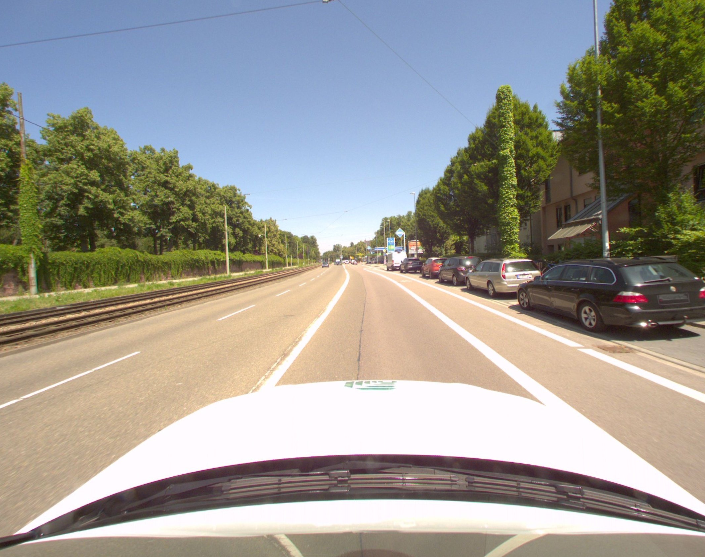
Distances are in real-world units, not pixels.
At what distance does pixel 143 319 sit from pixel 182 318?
1.50 metres

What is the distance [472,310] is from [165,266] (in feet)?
110

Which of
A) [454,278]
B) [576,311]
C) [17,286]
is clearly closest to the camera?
[576,311]

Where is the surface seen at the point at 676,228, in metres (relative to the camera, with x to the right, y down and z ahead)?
(9.81, -1.48, 9.24)

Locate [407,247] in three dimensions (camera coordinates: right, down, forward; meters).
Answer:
(12.63, -6.94, 72.09)

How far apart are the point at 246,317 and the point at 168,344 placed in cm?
279

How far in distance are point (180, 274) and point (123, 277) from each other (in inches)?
328

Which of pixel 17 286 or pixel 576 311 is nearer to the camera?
pixel 576 311

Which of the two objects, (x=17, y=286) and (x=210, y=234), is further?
(x=210, y=234)

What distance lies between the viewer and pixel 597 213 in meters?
14.9

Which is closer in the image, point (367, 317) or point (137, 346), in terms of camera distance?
point (137, 346)

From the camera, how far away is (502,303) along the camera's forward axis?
11.1 metres

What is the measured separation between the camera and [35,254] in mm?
20847

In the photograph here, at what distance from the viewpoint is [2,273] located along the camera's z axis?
19.7m

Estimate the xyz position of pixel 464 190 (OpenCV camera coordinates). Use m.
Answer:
(7.63, -5.92, 21.25)

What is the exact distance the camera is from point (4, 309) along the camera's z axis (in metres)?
13.1

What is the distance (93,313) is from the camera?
1199cm

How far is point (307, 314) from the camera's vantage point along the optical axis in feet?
30.3

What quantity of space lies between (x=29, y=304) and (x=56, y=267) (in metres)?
11.3

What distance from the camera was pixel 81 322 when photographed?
9766mm

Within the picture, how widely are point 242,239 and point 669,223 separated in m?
63.5

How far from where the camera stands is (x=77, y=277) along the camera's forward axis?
24.4m

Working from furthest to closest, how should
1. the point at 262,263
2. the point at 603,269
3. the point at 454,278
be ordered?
the point at 262,263, the point at 454,278, the point at 603,269
